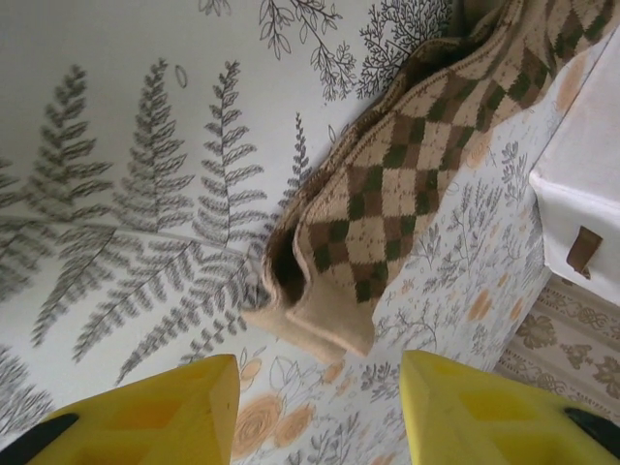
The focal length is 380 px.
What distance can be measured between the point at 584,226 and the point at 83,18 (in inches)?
15.69

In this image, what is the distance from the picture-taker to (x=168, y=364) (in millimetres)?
130

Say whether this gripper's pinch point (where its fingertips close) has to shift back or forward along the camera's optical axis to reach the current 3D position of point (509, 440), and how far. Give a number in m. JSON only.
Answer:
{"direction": "back", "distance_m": 0.036}

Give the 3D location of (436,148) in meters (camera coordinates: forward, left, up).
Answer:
(0.175, -0.057, 0.039)

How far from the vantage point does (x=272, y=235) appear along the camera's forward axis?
0.133m

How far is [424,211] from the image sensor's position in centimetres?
18.7

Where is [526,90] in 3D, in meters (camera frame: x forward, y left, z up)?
(0.198, -0.113, 0.076)

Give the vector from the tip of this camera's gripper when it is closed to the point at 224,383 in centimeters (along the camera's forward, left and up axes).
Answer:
(-1.3, 2.1, 0.2)

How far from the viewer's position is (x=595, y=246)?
0.357 m

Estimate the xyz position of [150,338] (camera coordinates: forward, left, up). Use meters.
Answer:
(0.120, 0.052, -0.034)

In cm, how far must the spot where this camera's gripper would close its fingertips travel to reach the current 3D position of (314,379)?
12.4

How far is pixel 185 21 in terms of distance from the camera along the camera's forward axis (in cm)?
8.8

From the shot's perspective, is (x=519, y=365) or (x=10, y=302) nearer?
(x=10, y=302)

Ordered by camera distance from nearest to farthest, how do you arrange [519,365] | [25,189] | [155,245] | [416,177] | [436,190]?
[25,189] < [155,245] < [416,177] < [436,190] < [519,365]

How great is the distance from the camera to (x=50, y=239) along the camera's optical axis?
8.8 centimetres

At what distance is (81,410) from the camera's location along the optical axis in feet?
0.216

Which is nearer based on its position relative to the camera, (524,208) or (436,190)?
(436,190)

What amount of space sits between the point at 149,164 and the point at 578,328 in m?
0.796

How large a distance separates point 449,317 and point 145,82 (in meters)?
0.319

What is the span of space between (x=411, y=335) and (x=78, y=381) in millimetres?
233

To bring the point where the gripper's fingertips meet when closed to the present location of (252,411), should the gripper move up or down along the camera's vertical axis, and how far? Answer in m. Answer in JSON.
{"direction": "down", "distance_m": 0.051}

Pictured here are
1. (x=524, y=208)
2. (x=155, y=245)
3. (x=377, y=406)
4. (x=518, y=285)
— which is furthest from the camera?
(x=518, y=285)

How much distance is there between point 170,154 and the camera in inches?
3.89

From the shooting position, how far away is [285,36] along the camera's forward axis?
10.7 cm

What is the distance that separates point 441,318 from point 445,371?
0.262 meters

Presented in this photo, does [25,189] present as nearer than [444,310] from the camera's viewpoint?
Yes
